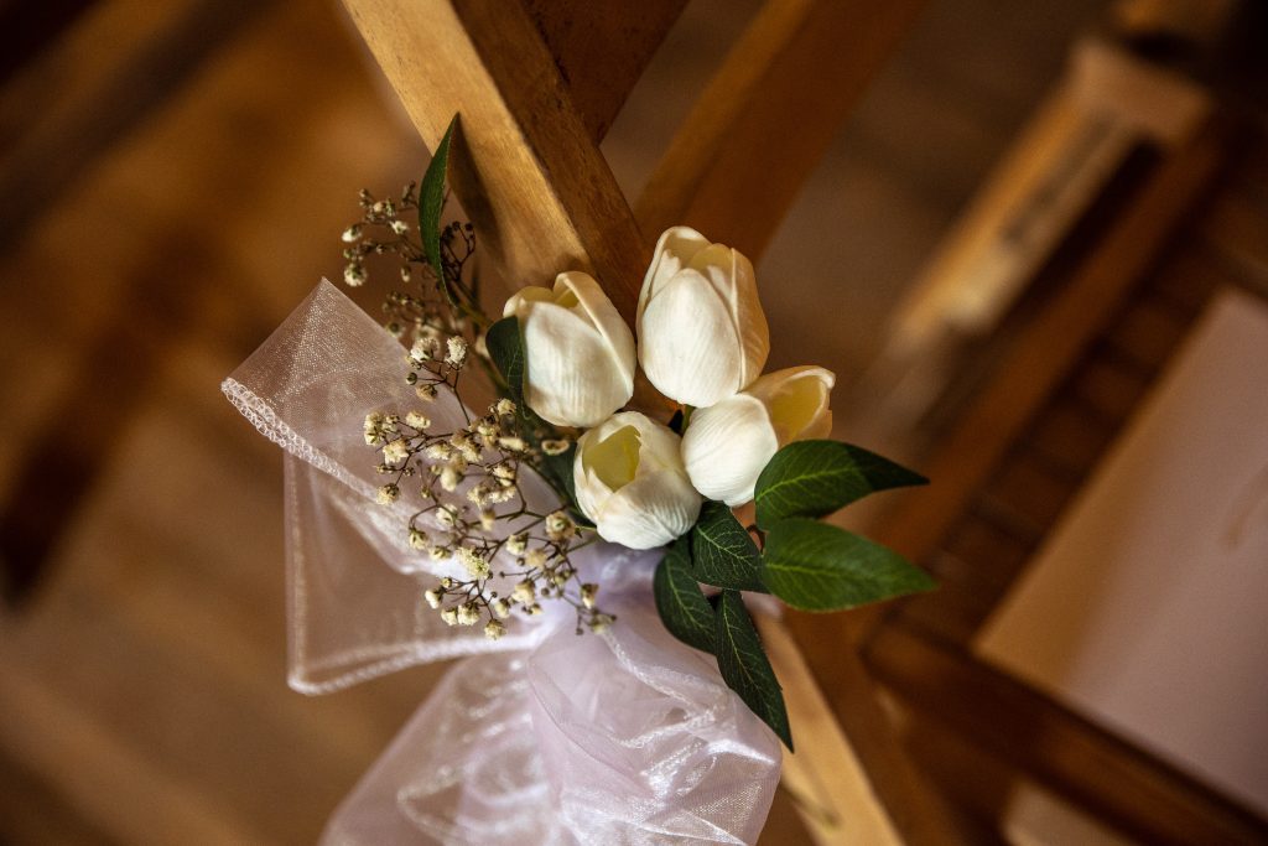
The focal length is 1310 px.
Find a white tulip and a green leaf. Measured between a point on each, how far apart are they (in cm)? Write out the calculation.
White tulip: at (700, 320), depth ≈ 38.0 cm
Green leaf: at (833, 567), depth ≈ 36.2 cm
Difference across the image ≈ 7.9 cm
Depth difference = 38.0 − 36.2 = 1.8 cm
Distance = √(difference across the image² + depth difference²) = √(7.9² + 1.8²) = 8.1 cm
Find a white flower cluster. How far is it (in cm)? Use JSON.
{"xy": [685, 369], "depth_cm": 39.0}
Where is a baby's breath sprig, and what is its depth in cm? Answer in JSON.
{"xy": [466, 455], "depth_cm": 41.6}
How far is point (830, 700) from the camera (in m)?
0.487
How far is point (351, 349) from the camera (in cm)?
43.8
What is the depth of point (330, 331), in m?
0.431
